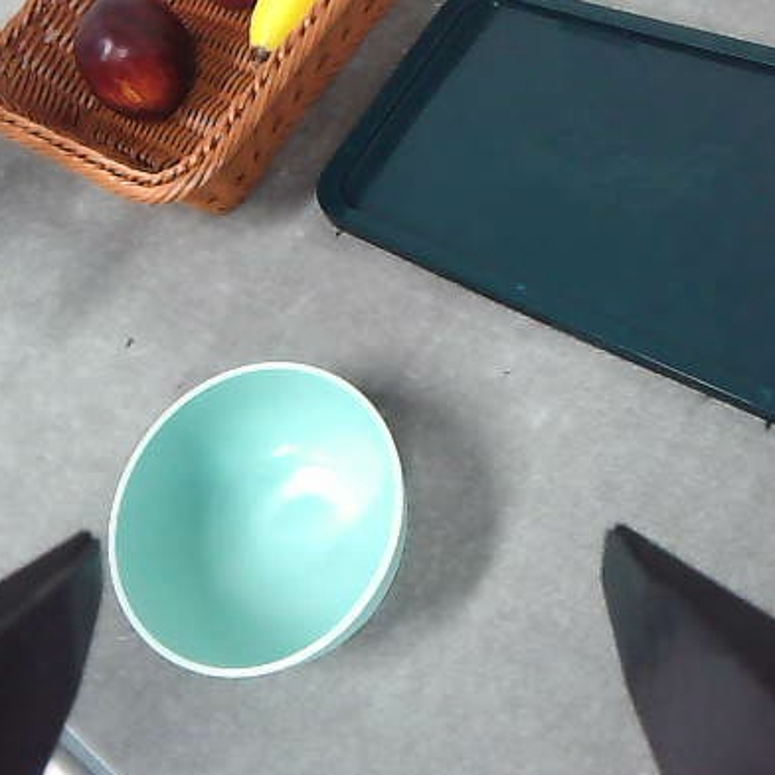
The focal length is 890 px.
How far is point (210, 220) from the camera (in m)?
0.48
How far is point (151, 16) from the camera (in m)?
0.48
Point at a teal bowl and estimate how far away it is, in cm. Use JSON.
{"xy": [259, 518], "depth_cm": 38.6}
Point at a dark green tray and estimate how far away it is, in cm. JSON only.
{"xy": [653, 190], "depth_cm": 39.8}
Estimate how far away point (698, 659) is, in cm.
9.4
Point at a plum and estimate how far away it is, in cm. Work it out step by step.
Position in the image: (131, 54)
Edge pixels: (95, 95), (175, 15)
Size in the image = sqrt((175 - 95)^2 + (95 - 15)^2) = 113 px
Real size ≈ 6.2 cm
Depth = focal length * real size / size in the image = 890 * 6.2 / 113 = 48.8 cm
